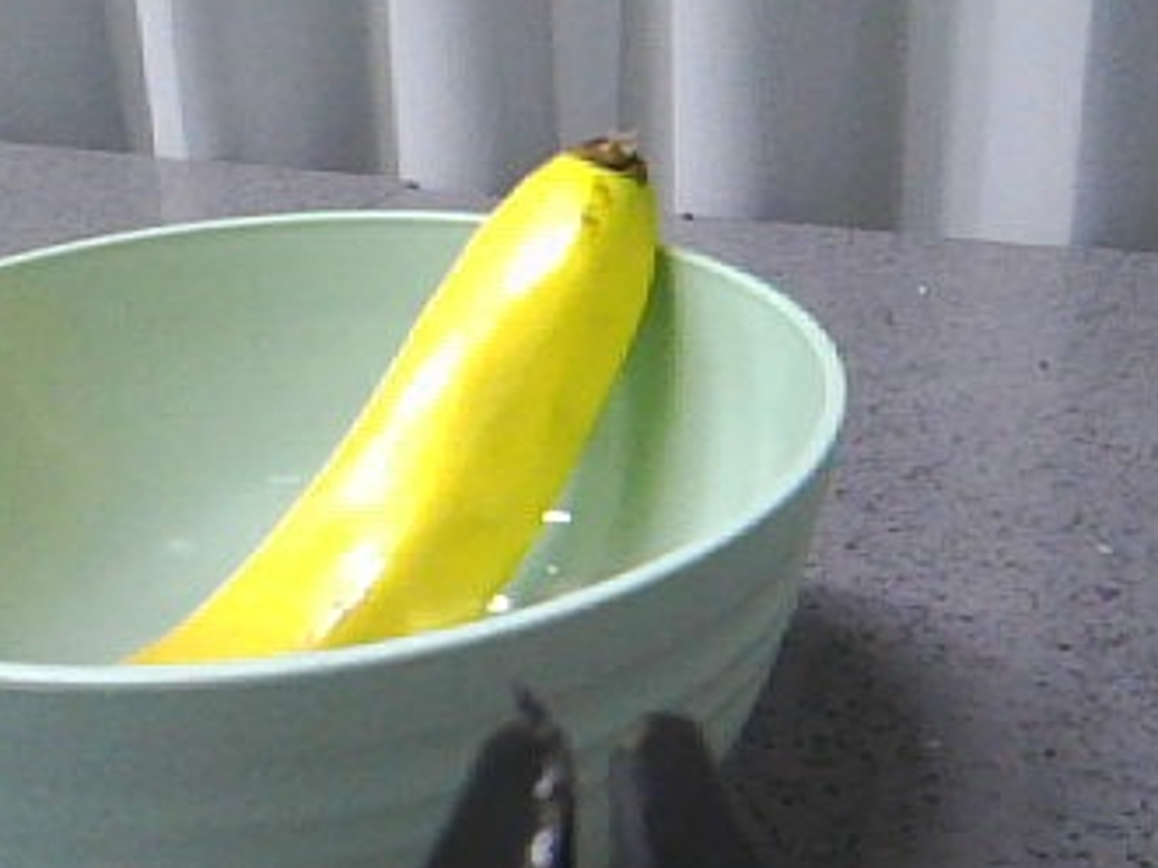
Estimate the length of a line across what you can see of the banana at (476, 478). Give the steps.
True size ≈ 4.2 cm
Edge pixels: (373, 395), (536, 527)
Apparent size = √((536 − 373)² + (527 − 395)²) = 210 px
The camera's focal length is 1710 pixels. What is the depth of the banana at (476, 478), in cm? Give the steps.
Depth = focal length × true size / apparent size = 1710 × 4.2 / 210 = 34.2 cm
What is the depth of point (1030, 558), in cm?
42.7
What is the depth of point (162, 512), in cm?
37.8
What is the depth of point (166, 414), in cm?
38.2
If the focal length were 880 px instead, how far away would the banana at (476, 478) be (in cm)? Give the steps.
Depth = focal length × true size / apparent size = 880 × 4.2 / 210 = 17.6 cm
